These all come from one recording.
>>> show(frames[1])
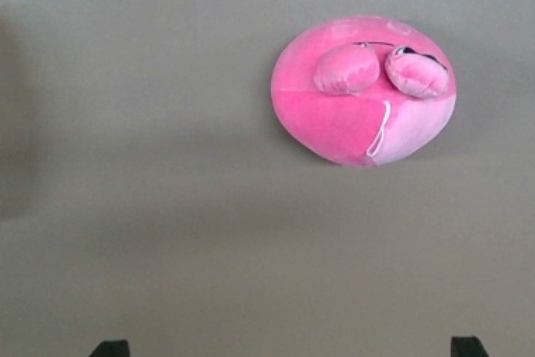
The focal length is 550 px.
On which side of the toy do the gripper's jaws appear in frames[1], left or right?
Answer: left
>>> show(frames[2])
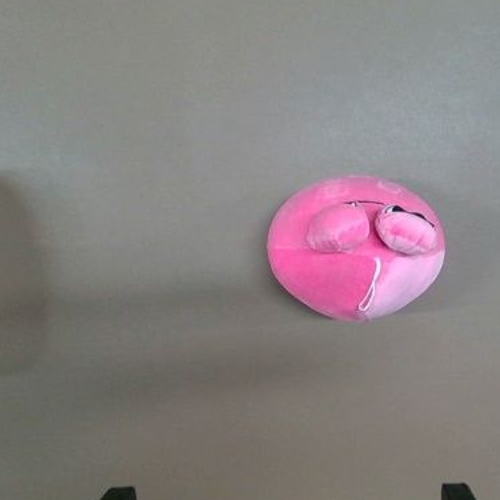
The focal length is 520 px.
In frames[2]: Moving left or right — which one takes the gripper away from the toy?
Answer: left
